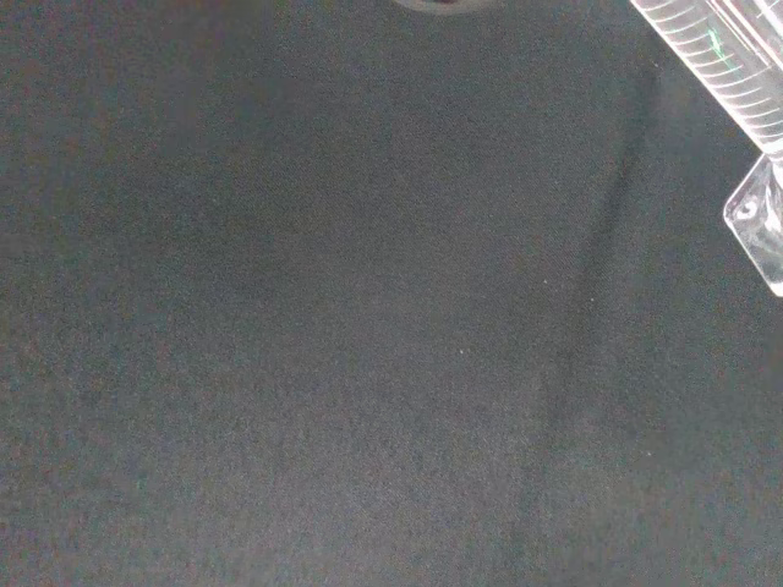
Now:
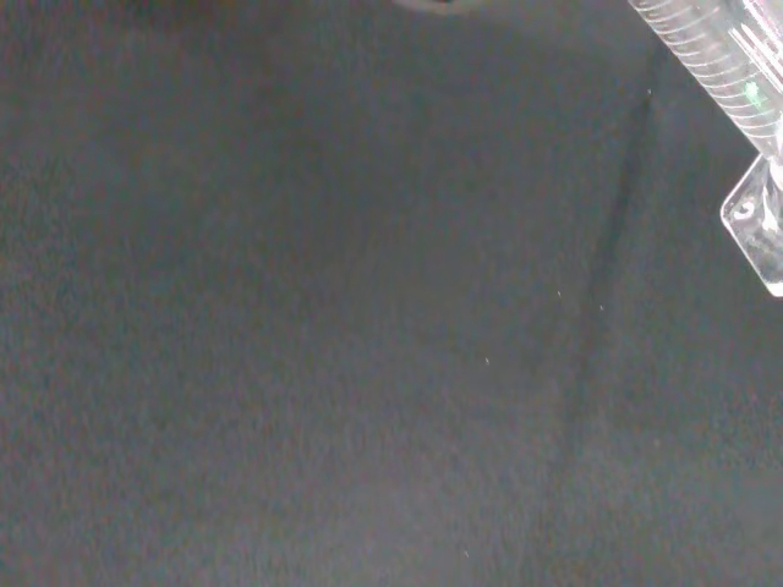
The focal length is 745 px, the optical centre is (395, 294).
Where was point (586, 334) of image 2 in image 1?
[573, 327]
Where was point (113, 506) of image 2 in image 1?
[34, 491]
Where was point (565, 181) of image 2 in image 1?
[558, 155]
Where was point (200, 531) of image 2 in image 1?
[130, 524]
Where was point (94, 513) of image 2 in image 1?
[13, 496]
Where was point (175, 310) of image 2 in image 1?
[113, 275]
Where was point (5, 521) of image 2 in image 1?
out of view
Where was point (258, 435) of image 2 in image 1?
[201, 421]
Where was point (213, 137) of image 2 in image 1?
[164, 84]
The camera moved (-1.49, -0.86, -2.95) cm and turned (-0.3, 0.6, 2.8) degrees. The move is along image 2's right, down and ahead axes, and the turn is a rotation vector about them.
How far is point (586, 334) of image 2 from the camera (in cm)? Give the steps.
In image 1: (573, 327)
Lens distortion: small
Corrected for the turn = (573, 327) rotated by (0.3, -0.6, -2.8) degrees = (566, 314)
Parallax in x = 566 - 586 = -20 px
Pixels from centre = 566 - 395 = 171 px
Depth = (focal length * move right - pixels from centre * move ahead) / parallax = (745 * (-1.49) - 171 * (-2.95)) / (-20) = (-1110.05 - (-504.45)) / (-20) = -605.6 / (-20) = 30.3 cm
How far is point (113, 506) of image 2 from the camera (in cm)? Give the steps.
In image 1: (34, 491)
Lens distortion: small
Corrected for the turn = (34, 491) rotated by (0.3, -0.6, -2.8) degrees = (35, 505)
Parallax in x = 35 - 113 = -78 px
Pixels from centre = 35 - 395 = -360 px
Depth = (focal length * move right - pixels from centre * move ahead) / parallax = (745 * (-1.49) - (-360) * (-2.95)) / (-78) = (-1110.05 - 1062) / (-78) = -2172.05 / (-78) = 27.8 cm
